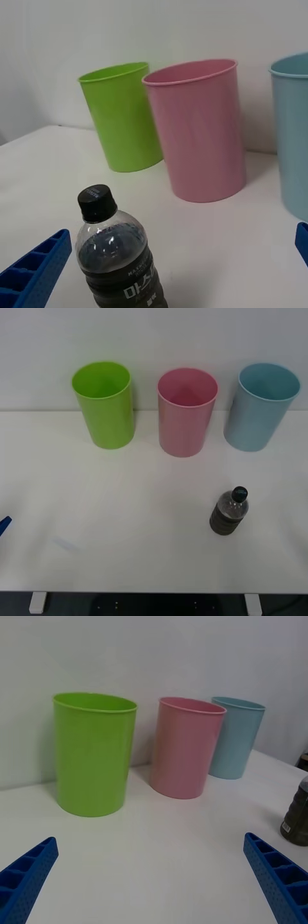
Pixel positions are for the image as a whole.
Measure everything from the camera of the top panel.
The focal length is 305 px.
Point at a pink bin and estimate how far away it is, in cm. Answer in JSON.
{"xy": [197, 129], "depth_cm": 47.4}
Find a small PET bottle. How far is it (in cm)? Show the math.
Position in the image: (121, 272)
Edge pixels: (85, 277), (152, 257)
Size in pixels = √((152 - 85)² + (277 - 257)²) = 70 px
Physical size ≈ 6.5 cm
Distance from the camera = focal length × physical size / size in pixels = 305 × 6.5 / 70 = 28.3 cm
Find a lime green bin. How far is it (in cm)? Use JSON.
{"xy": [121, 116], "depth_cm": 63.7}
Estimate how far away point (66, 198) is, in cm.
64.0
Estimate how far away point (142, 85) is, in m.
0.64
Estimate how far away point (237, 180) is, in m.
0.53
